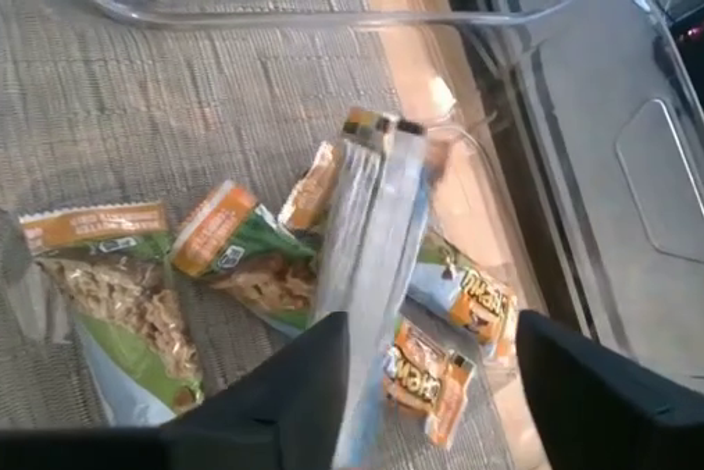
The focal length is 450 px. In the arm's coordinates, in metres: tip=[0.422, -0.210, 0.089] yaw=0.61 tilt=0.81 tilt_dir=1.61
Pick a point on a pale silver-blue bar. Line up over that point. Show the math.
Pale silver-blue bar: at (376, 250)
Spot straight below the gripper: (308, 353)
Gap right in the picture ≈ 0.008 m
Gap up in the picture ≈ 0.034 m
Picture right, in the arm's axes = (cos(yaw), sin(yaw)) = (cos(0.61), sin(0.61)) = (0.820, 0.573)
Picture up, in the arm's axes = (-sin(yaw), cos(yaw)) = (-0.573, 0.820)
Move = gap right × picture right + gap up × picture up = 0.008 × (0.820, 0.573) + 0.034 × (-0.573, 0.820) = (-0.013, 0.032) m
New position = tip + move = (0.422, -0.210) + (-0.013, 0.032) = (0.409, -0.178) m
Distance to move = √((-0.013)² + 0.032²) = 0.035 m
Lined up to begin with (within 0.02 m)? 0.035 ≥ 0.02, so no
